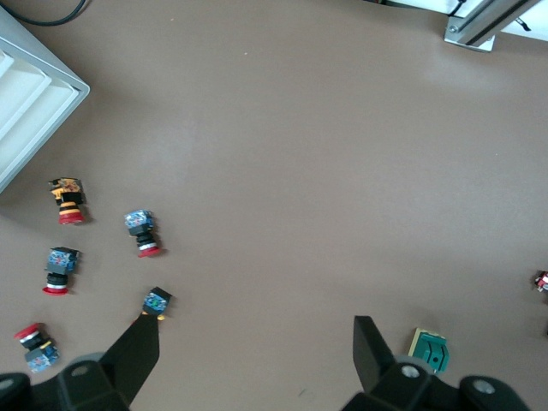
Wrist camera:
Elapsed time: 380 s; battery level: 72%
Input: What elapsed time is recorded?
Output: 380 s.
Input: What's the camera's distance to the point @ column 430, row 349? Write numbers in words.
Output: fifty-four centimetres
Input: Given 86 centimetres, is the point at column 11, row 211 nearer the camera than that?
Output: yes
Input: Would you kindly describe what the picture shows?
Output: The picture shows a plain brownish-grey surface with several small multicoloured objects scattered mainly on the left, a green item near the bottom right, a white ridged object at the upper left, a metallic bar at the upper right, and two dark gripper fingers at the bottom edge.
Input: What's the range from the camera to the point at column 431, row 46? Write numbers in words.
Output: fifty-five centimetres
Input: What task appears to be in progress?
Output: Possibly picking up or sorting small objects.
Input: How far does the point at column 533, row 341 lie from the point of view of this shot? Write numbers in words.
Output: fifty-eight centimetres
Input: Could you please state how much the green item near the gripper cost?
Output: The price of the green item cannot be determined from the photo.
